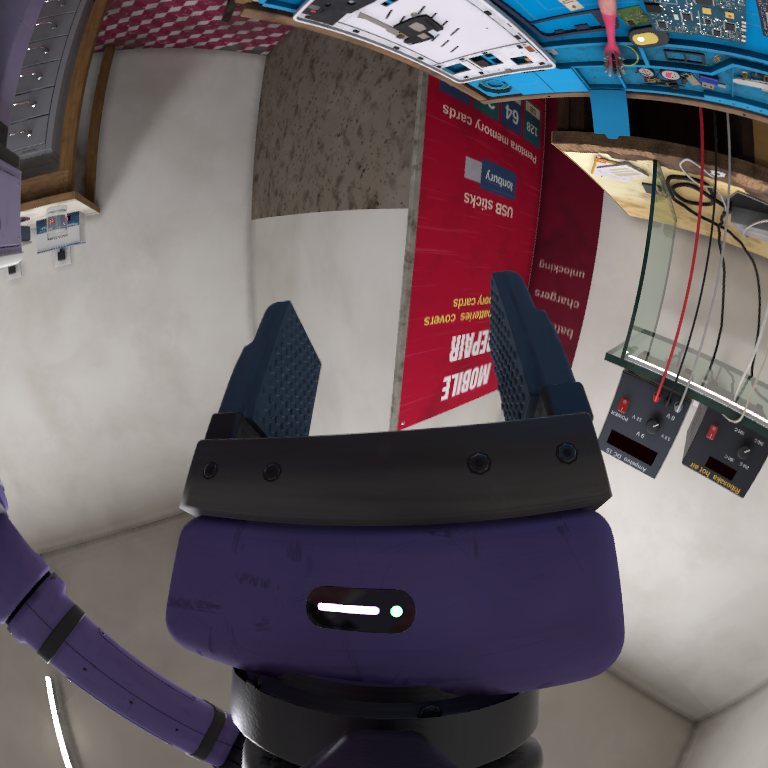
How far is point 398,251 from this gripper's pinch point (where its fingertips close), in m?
0.637

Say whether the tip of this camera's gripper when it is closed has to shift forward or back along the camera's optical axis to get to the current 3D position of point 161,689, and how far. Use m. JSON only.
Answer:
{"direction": "forward", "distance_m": 0.062}

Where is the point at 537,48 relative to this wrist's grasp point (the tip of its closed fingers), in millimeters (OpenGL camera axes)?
(125, 258, -34)

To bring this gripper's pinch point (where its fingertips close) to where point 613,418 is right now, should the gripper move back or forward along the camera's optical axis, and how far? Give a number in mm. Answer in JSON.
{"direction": "forward", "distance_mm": 325}

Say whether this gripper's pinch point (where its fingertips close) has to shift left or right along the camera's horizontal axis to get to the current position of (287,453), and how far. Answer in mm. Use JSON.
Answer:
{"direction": "left", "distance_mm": 26}

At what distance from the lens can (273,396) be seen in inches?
4.01

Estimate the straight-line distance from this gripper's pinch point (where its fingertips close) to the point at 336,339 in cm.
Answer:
88.6

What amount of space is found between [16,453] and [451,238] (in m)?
2.122

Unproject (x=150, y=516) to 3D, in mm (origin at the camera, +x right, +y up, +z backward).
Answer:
(-1396, -792, -1586)

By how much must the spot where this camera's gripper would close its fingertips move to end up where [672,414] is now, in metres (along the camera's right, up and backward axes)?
(0.421, -0.069, -0.243)

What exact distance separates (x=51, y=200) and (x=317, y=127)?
2.705 ft

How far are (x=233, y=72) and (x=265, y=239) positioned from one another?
35.76 inches

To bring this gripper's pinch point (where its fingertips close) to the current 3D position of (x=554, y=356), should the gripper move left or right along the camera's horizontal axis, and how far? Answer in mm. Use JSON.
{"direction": "right", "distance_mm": 40}

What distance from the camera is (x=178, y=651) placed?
0.968 metres

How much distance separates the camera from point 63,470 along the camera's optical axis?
1157 mm

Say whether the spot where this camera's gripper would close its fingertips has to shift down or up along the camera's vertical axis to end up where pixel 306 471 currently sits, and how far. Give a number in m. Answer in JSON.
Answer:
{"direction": "down", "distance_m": 0.042}

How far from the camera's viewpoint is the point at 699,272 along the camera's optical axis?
596 mm

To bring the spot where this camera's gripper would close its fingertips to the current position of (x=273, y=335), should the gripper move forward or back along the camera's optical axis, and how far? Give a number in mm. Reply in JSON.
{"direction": "back", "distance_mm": 20}

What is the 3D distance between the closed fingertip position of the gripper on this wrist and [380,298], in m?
0.687

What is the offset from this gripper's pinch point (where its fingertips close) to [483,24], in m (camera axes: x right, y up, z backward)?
(0.074, 0.260, -0.021)
